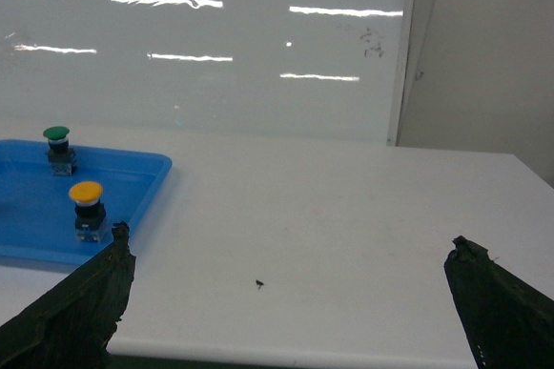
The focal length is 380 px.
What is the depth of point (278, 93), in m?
0.802
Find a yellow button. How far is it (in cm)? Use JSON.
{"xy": [87, 191], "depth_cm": 46.5}
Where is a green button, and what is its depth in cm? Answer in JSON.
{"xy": [56, 133], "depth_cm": 59.3}
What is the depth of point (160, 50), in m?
0.790
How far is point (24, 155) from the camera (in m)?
0.652
